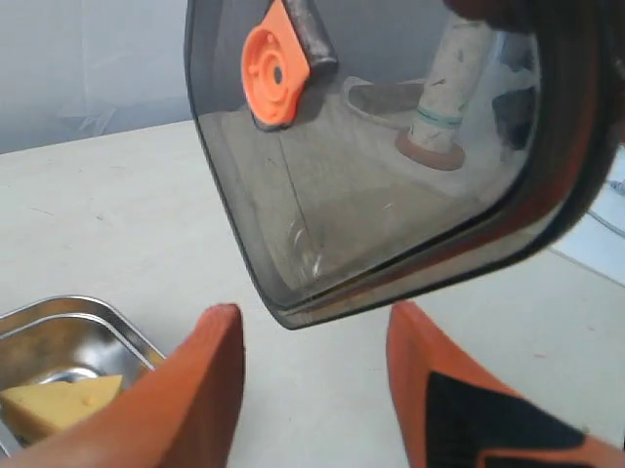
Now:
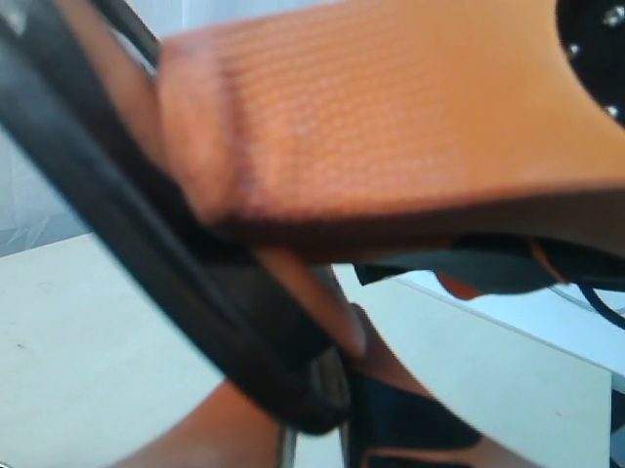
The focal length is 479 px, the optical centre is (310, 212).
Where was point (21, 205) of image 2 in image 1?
[92, 93]
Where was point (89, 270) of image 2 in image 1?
[154, 161]
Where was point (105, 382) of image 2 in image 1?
[176, 256]
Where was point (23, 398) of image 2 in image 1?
[106, 261]
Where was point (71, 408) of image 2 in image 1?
[148, 273]
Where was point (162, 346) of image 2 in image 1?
[224, 232]
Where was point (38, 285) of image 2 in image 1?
[109, 169]
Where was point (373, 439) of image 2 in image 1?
on the gripper
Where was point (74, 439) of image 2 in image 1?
[152, 297]
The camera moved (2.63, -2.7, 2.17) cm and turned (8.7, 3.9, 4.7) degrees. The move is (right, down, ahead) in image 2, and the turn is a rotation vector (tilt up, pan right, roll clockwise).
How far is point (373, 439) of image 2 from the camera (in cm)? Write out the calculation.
Match in image 1: it moves with the camera, so can't triangulate
Depth by eye ≈ 6.4 cm
